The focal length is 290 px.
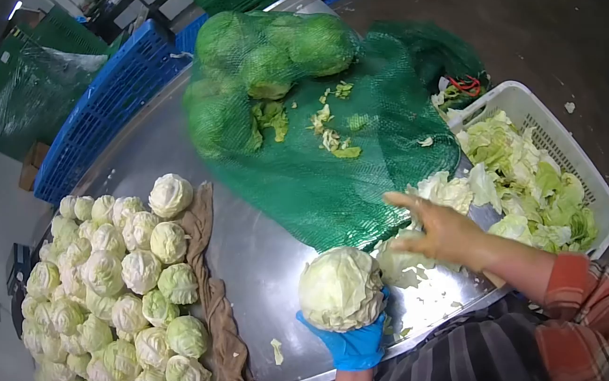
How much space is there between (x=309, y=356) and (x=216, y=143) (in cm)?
52.0

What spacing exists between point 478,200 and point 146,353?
2.704 feet

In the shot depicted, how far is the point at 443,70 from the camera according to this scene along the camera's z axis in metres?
1.048

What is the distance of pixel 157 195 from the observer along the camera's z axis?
0.700 metres

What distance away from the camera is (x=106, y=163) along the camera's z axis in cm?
123.5

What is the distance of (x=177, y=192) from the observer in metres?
0.715

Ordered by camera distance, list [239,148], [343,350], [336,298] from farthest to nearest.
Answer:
[239,148]
[343,350]
[336,298]

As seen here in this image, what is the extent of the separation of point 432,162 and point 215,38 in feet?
1.903

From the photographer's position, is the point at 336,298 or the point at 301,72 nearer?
the point at 336,298

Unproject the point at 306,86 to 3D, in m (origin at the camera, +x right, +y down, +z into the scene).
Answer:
(0.004, -0.281, 0.747)

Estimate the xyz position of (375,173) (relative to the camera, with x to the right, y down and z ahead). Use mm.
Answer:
(144, -35, 573)

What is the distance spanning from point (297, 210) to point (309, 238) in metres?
0.058

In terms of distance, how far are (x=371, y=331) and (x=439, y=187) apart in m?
0.292

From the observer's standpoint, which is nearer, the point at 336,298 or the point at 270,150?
the point at 336,298

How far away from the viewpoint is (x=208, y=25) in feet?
2.039

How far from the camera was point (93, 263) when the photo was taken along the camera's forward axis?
0.559m

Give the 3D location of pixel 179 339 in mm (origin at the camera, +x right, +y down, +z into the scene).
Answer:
(-289, 339, 552)

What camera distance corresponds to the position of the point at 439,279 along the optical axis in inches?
18.61

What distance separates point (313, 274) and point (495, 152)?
0.685 meters

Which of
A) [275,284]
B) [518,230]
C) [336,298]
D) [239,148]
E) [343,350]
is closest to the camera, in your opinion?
[336,298]

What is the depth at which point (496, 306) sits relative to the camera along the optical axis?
0.379 m

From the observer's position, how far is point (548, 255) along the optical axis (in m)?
0.254

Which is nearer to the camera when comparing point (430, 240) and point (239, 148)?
point (430, 240)
